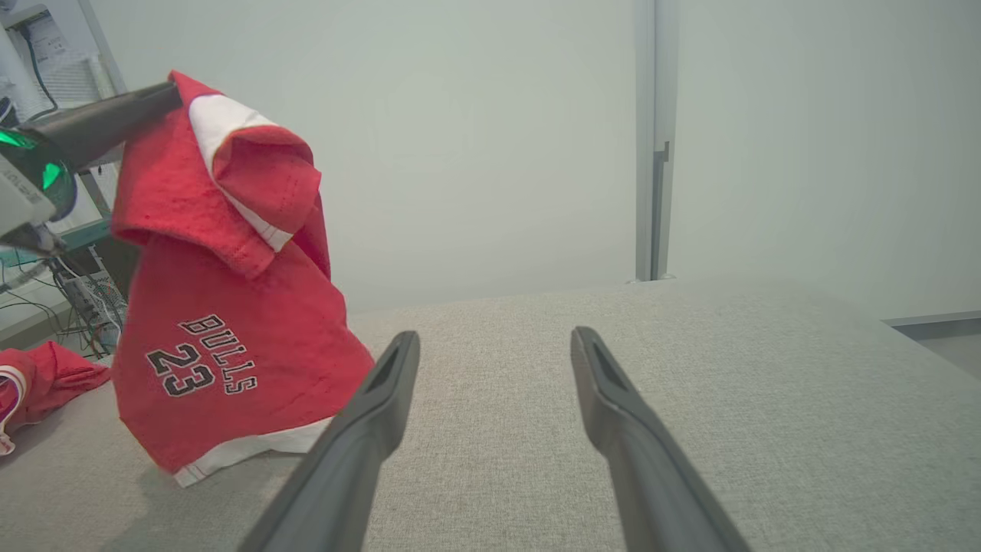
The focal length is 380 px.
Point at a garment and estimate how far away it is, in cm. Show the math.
Pixel: (222, 338)
Edges: (168, 114), (264, 450)
Apparent size = √((264 - 168)² + (450 - 114)²) = 349 px
True size ≈ 22.7 cm
Distance = focal length · true size / apparent size = 380 · 22.7 / 349 = 24.7 cm
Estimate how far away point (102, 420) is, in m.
0.369
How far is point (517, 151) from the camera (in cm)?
68.8
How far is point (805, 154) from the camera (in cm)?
64.3
